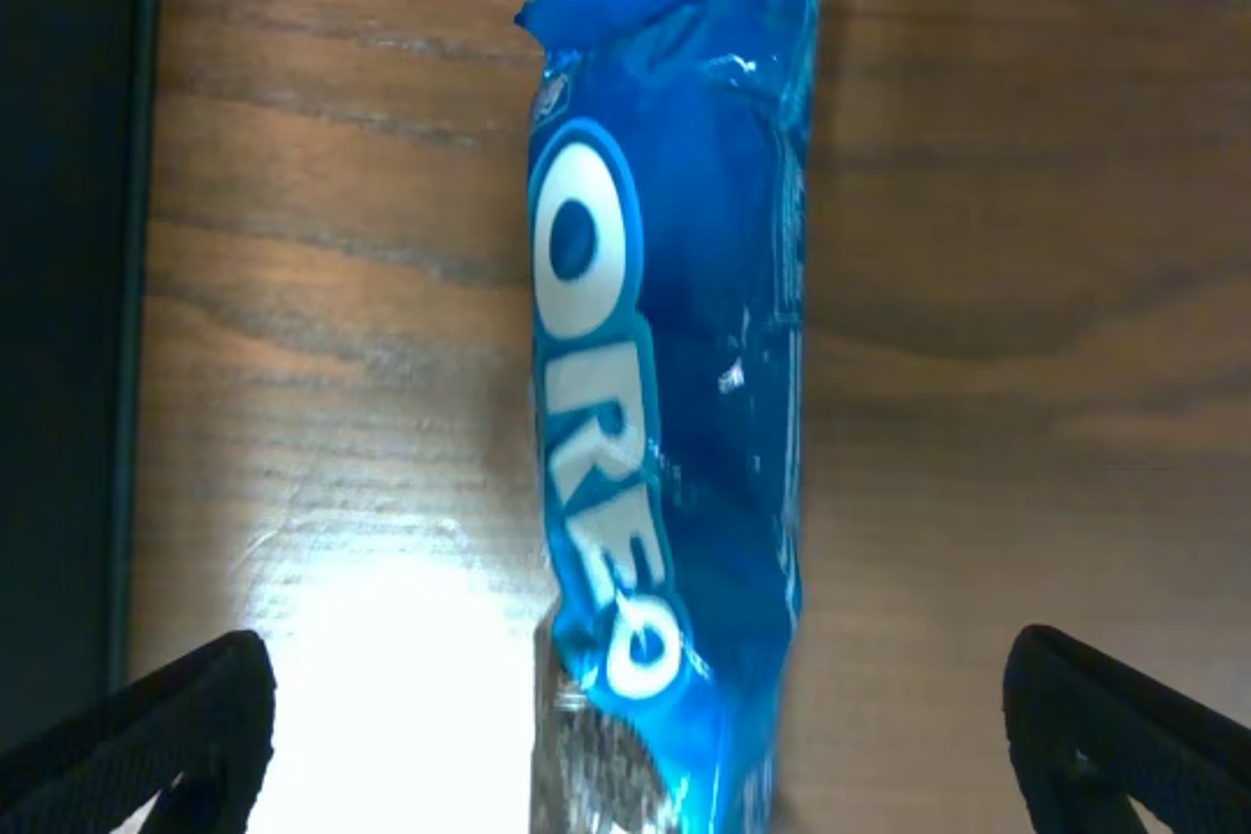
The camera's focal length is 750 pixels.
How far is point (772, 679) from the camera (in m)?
0.12
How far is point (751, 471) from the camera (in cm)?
11.0
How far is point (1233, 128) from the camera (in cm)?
14.5
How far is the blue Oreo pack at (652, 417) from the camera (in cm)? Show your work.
Physical span: about 3.9 cm
Edges: (538, 417), (798, 417)
Span in the image = 798 - 538 = 260 px
Distance = focal length * physical span / span in the image = 750 * 3.9 / 260 = 11.2 cm
